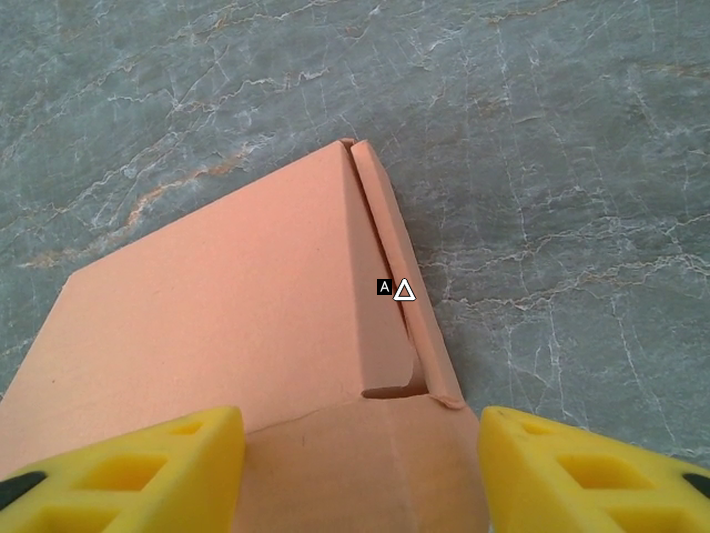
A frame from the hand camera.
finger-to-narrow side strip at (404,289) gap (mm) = 48
